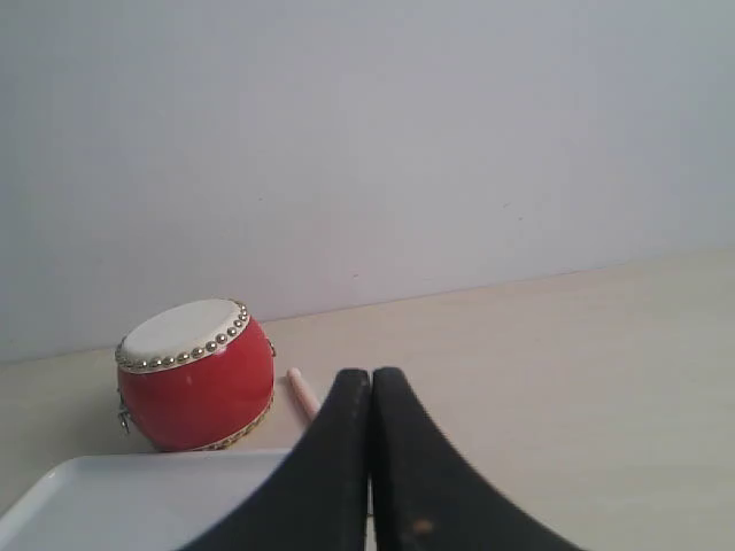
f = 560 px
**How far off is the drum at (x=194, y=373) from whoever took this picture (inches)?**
~19.4 inches.

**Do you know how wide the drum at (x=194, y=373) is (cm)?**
~14.0 centimeters.

